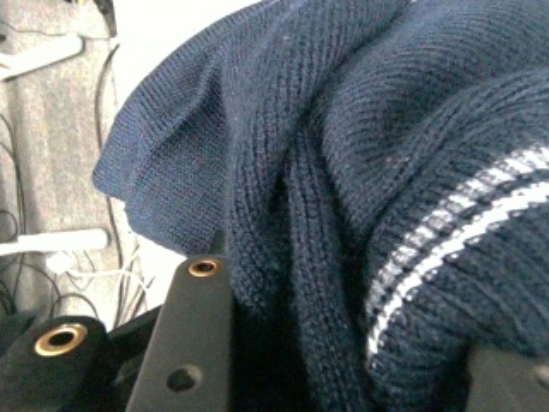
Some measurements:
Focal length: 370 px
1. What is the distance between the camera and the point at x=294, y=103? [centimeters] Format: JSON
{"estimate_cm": 7.0}
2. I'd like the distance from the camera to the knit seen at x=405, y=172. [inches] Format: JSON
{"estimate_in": 2.5}
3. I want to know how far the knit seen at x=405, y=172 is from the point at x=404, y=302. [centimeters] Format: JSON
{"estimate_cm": 2.2}
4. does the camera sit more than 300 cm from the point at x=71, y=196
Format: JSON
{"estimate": false}
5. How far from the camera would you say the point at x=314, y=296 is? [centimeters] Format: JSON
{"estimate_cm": 6.6}
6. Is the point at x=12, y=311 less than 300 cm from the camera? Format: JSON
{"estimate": true}
